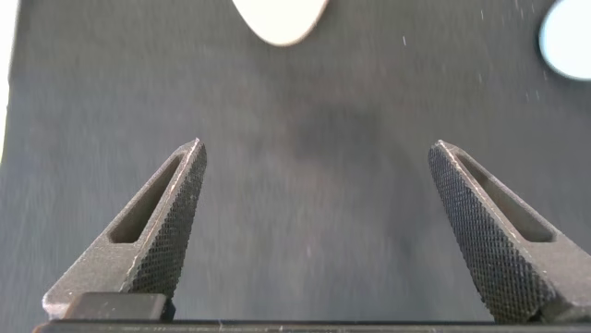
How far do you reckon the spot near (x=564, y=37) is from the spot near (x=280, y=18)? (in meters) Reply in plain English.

As the crow flies, the spot near (x=564, y=37) to the spot near (x=280, y=18) is 0.207 m.

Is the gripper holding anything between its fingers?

No, nothing.

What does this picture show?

A gripper with textured inner surfaces is open over a dark surface, with pale rounded objects partly visible along the top and right edges.

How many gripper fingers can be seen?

Two.

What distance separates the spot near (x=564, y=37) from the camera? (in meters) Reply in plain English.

Judging by eye, the spot near (x=564, y=37) is 0.214 m from the camera.

